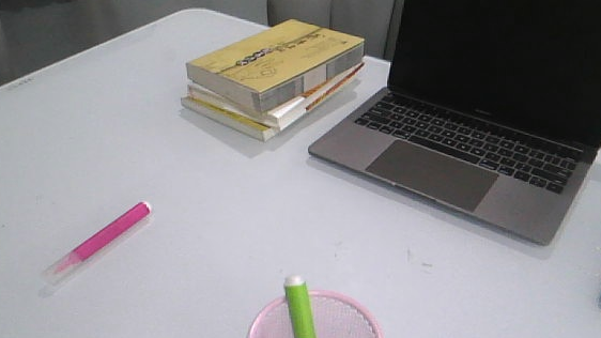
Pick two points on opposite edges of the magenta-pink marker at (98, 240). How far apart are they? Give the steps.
Actual size ~ 12.4 cm
Opposite edges: (47, 279), (147, 204)
Apparent size = sqrt((147 - 47)**2 + (279 - 204)**2) = 125 px
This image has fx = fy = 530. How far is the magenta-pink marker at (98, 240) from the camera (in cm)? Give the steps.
Depth = focal length * actual size / apparent size = 530 * 12.4 / 125 = 52.6 cm
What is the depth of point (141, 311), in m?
0.484
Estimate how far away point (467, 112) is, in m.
0.726
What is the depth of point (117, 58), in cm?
86.1
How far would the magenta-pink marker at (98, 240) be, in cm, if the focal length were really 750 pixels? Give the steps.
Depth = focal length * actual size / apparent size = 750 * 12.4 / 125 = 74.4 cm
